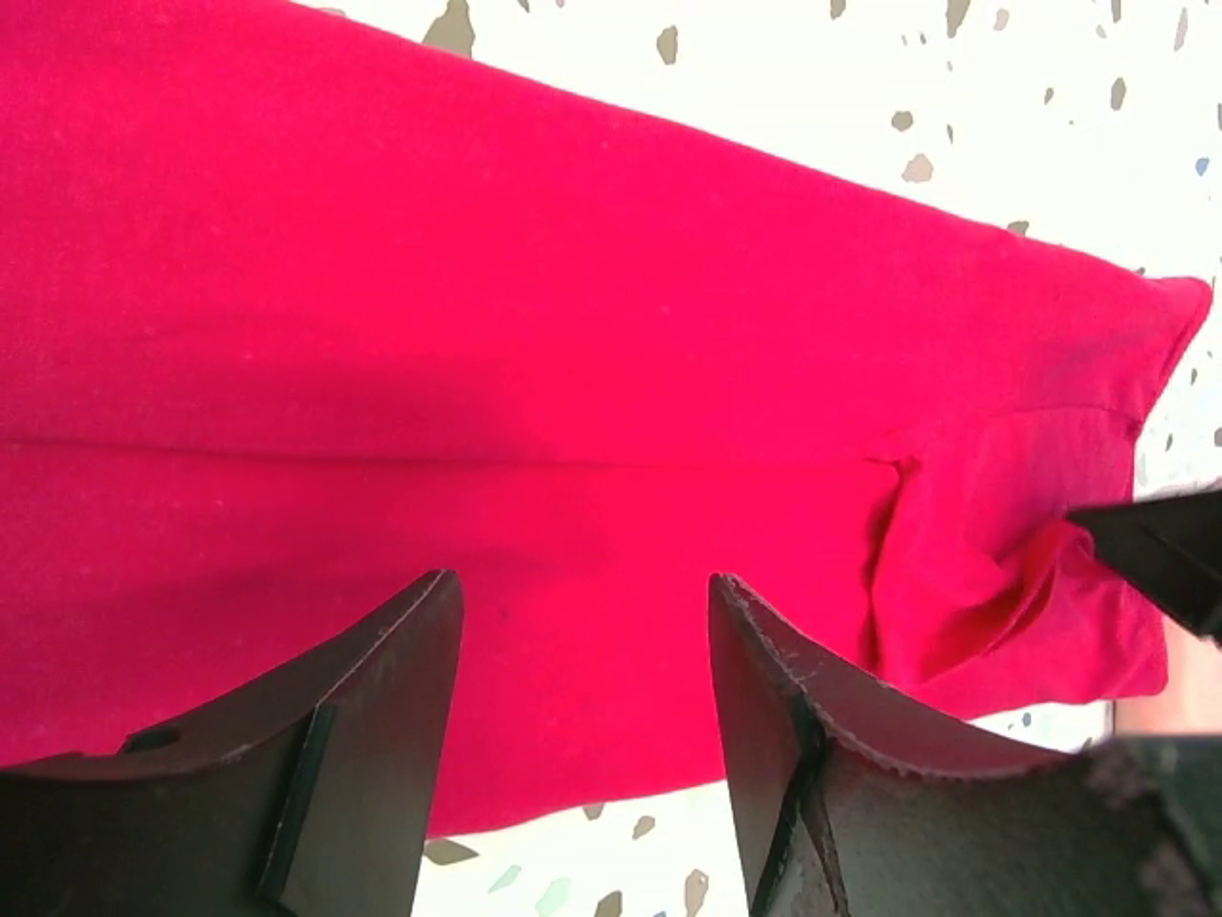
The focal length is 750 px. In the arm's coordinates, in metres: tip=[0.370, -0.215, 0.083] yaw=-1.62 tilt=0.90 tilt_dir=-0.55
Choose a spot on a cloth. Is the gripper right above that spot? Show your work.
Cloth: at (371, 310)
Spot straight below the gripper: (462, 534)
Offset right in the image ≈ -0.024 m
Offset up in the image ≈ 0.059 m
Image right, in the arm's axes = (cos(yaw), sin(yaw)) = (cos(-1.62), sin(-1.62)) = (-0.049, -0.999)
Image up, in the arm's axes = (-sin(yaw), cos(yaw)) = (0.999, -0.049)
Move = offset right * image right + offset up * image up = -0.024 * (-0.049, -0.999) + 0.059 * (0.999, -0.049) = (0.060, 0.021) m
New position = tip + move = (0.370, -0.215) + (0.060, 0.021) = (0.430, -0.194) m
Distance to move = sqrt(0.060^2 + 0.021^2) = 0.064 m
Lined up (within 0.02 m)? 0.064 >= 0.02, so no
